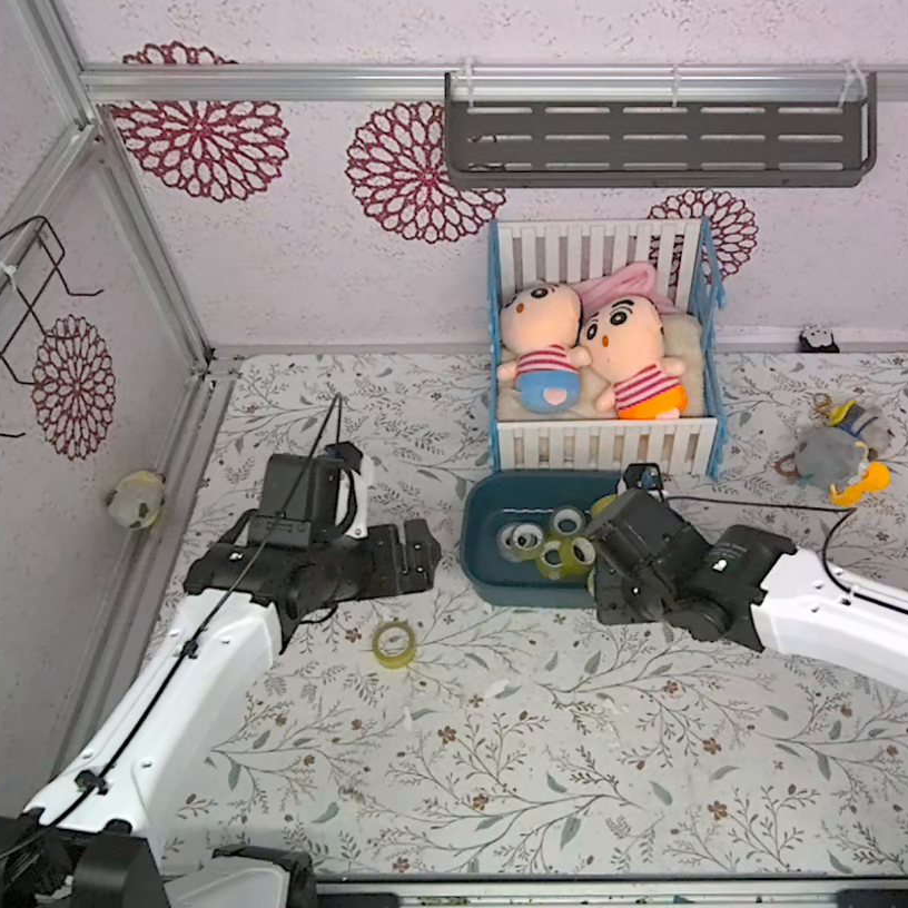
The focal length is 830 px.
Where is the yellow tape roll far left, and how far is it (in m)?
(394, 644), 0.945 m
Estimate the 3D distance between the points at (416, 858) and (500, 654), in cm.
22.1
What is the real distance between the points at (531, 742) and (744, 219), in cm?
72.8
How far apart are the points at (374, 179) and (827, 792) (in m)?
0.889
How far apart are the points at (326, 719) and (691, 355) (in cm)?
62.6
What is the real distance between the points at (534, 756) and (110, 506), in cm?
61.4
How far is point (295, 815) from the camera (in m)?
0.829
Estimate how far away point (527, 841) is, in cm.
81.4
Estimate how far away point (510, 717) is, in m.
0.893
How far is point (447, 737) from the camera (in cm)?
87.8
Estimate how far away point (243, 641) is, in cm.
53.9
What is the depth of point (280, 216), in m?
1.109
